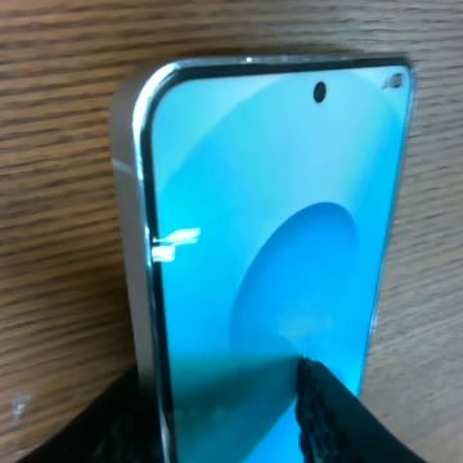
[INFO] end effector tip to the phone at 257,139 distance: 5 cm
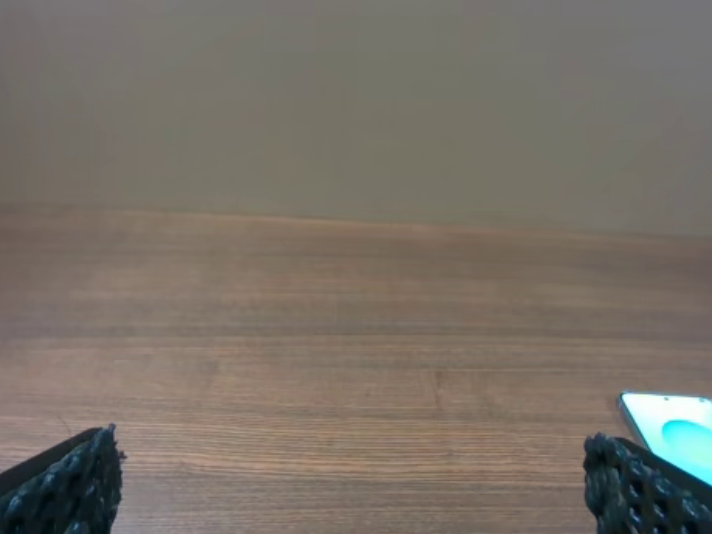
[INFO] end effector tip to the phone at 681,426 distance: 34 cm
